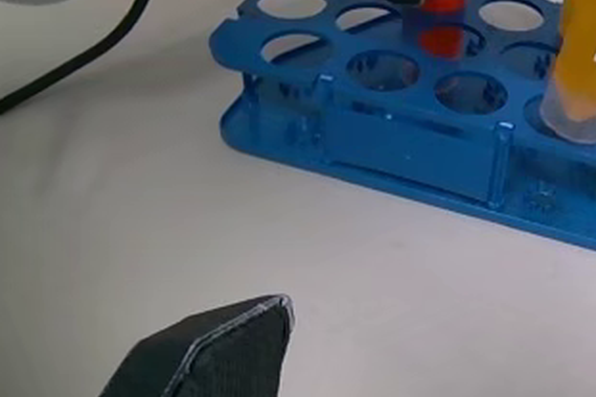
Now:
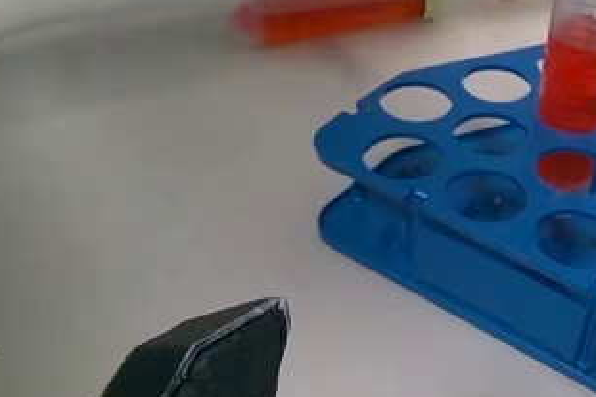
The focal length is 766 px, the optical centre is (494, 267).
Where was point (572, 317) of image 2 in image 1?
[480, 161]
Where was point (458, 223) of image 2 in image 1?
[365, 96]
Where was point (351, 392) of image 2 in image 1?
[299, 264]
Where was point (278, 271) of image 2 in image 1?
[197, 178]
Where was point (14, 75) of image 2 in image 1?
out of view
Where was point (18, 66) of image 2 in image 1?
out of view
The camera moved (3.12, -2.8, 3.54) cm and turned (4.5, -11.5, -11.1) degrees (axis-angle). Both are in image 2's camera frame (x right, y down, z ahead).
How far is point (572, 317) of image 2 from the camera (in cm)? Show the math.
Same point in image 1: (480, 161)
Lens distortion: small
Corrected for the turn = (480, 161) rotated by (-4.5, 11.5, 11.1) degrees = (649, 234)
Disparity in y = 234 − 317 = -83 px
Pixels from centre = 234 − 267 = -33 px
Depth = (focal length × move down − pixels from centre × move ahead) ÷ disparity = (766 × (-2.8) − (-33) × 3.54) ÷ (-83) = (-2144.8 − (-116.82)) ÷ (-83) = -2027.98 ÷ (-83) = 24.4 cm
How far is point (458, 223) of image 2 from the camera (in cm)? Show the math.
Same point in image 1: (365, 96)
Lens distortion: small
Corrected for the turn = (365, 96) rotated by (-4.5, 11.5, 11.1) degrees = (548, 153)
Disparity in x = 548 − 458 = 90 px
Pixels from centre = 548 − 494 = 54 px
Depth = (focal length × move right − pixels from centre × move ahead) ÷ disparity = (766 × 3.12 − 54 × 3.54) ÷ 90 = (2389.92 − 191.16) ÷ 90 = 2198.76 ÷ 90 = 24.4 cm
